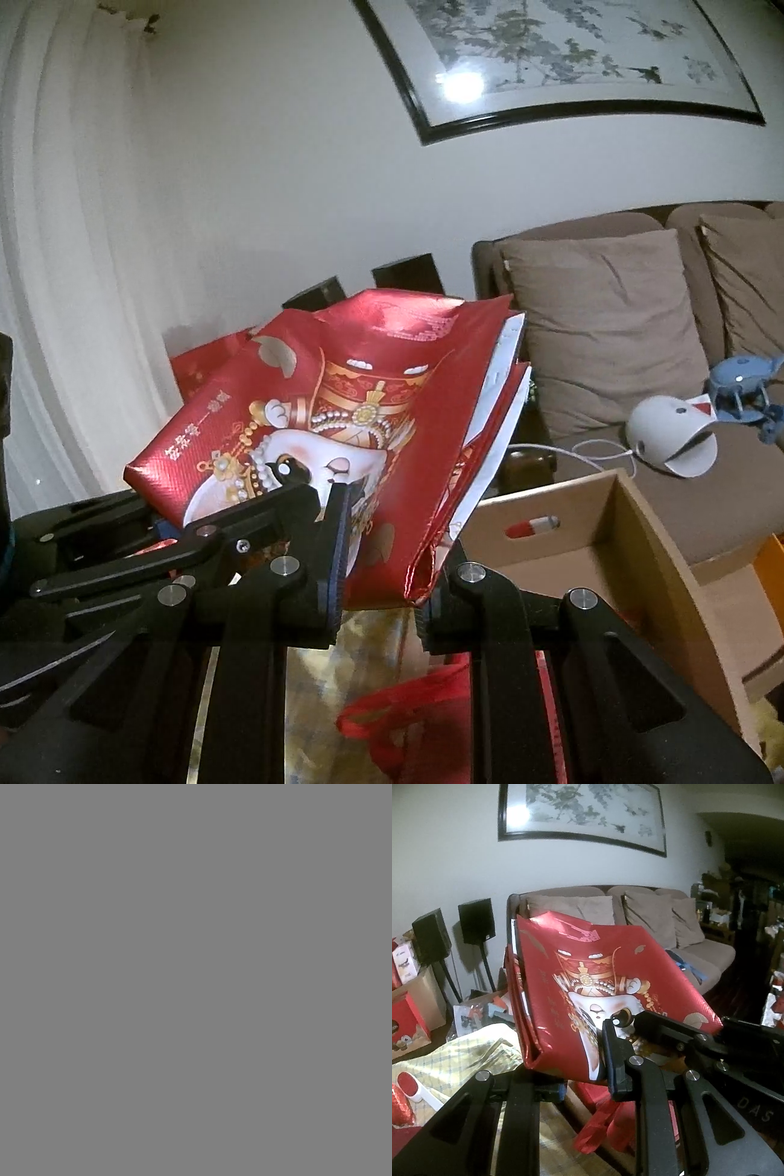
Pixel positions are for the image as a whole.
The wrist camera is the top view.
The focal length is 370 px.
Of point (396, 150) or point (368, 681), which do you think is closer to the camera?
point (368, 681)

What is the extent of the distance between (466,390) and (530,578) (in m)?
0.394

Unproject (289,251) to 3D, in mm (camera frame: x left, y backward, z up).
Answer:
(368, -1241, 515)

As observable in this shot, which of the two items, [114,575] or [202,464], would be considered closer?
[114,575]

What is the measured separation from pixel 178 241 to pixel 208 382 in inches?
52.50

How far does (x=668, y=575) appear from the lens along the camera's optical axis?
0.747 feet

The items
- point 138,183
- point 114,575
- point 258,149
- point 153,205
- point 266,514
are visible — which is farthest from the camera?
point 258,149

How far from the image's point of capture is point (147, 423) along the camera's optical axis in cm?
81.2

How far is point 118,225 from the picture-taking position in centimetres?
79.6

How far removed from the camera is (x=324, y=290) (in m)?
0.957

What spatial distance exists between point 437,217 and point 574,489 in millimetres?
1024

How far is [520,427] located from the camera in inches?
24.97

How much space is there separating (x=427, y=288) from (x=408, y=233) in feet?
0.862

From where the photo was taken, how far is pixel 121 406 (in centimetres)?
73.3

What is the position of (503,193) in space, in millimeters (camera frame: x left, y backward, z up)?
(-376, -1066, 658)

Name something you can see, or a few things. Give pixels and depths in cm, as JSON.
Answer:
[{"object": "box", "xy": [651, 579], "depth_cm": 26.7}]

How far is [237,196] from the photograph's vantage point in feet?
3.866

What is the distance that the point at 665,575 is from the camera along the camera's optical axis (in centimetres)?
23.6
